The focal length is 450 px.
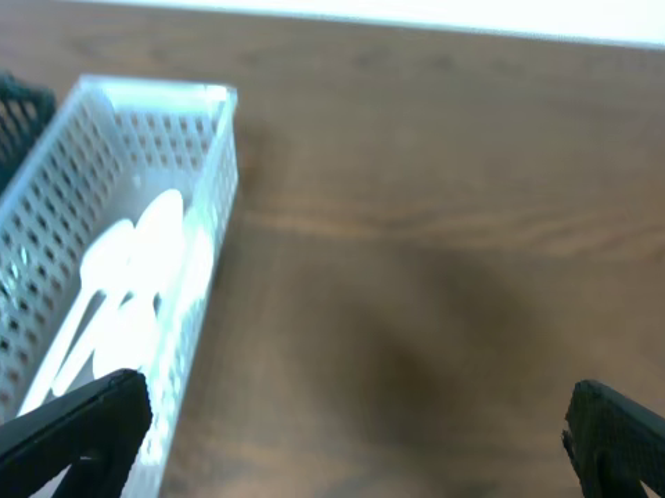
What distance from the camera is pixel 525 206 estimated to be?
0.409 m

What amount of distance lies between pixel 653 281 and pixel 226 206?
1.203 feet

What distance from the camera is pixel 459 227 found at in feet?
1.297

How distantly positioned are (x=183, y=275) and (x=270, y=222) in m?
0.134

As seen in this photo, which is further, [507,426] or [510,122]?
[510,122]

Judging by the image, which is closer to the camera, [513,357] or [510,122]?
[513,357]

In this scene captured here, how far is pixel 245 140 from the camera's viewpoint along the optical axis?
0.450 metres

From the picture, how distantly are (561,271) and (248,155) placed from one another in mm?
303

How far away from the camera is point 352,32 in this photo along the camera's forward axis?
0.562m

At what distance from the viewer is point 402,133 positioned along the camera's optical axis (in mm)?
461

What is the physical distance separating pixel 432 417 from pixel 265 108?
345mm

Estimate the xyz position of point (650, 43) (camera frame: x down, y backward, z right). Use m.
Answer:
(-0.273, -0.568, 0.421)

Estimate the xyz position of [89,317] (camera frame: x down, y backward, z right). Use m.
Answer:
(0.050, -0.336, -0.177)

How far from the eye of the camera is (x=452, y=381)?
31.8 cm

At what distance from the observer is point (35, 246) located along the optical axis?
12.25 inches

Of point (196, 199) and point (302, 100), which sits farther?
point (302, 100)

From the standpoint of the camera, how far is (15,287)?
297 mm

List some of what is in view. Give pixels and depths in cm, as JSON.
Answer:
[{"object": "basket", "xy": [198, 208], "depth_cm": 29.4}]
